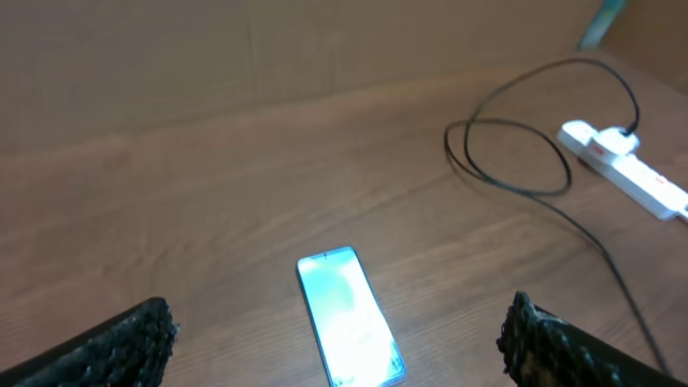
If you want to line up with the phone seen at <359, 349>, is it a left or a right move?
Right, that's it.
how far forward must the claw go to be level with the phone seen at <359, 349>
It's 18.1 cm.
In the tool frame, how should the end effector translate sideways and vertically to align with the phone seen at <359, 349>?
Move the gripper 1.5 cm right and 23.0 cm down.
